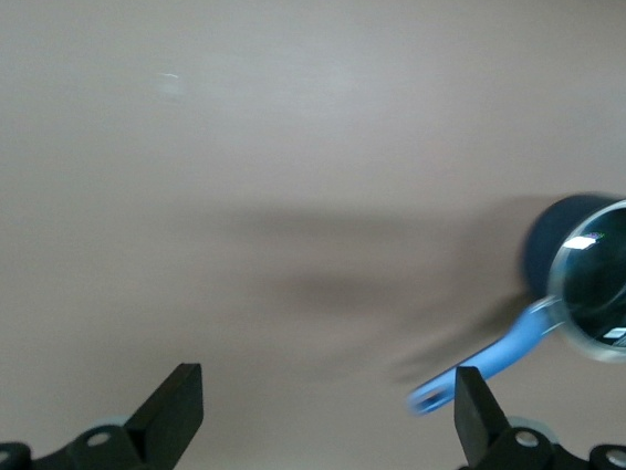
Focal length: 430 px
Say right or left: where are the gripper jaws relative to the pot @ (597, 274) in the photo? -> left
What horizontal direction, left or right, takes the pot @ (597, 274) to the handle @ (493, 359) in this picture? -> left
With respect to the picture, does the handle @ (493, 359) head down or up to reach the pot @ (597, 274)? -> up
